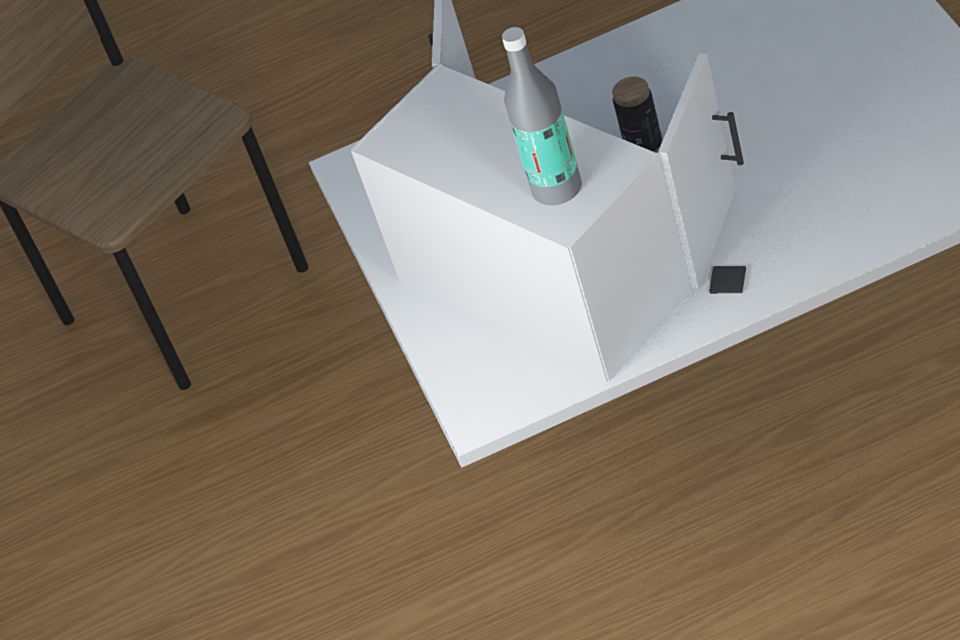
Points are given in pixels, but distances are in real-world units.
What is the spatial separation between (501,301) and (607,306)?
20.2 centimetres

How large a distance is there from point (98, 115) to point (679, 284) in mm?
1760

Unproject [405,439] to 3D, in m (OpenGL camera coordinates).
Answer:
(-0.151, -0.242, -4.835)

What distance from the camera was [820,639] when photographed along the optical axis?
4296 millimetres

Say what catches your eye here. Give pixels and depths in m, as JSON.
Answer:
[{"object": "jar", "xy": [636, 113], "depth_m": 3.871}, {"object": "bottle", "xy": [539, 126], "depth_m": 3.371}]

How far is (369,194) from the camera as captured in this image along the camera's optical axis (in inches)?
146.83

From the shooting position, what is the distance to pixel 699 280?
371.8 cm

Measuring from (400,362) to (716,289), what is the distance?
54.63 inches

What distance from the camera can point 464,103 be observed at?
12.070ft

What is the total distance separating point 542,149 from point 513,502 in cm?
139.6

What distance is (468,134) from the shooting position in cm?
363.0

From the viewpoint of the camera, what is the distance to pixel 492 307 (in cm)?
372.0

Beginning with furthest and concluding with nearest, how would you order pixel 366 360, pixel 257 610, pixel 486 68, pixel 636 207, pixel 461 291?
pixel 486 68
pixel 366 360
pixel 257 610
pixel 461 291
pixel 636 207

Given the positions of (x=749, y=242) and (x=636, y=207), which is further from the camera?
(x=749, y=242)

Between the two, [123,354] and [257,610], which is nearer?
[257,610]

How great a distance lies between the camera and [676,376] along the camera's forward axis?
4783 mm

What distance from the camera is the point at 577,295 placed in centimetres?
350.3

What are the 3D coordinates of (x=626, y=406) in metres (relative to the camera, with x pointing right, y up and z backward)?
(0.292, -0.172, -4.761)
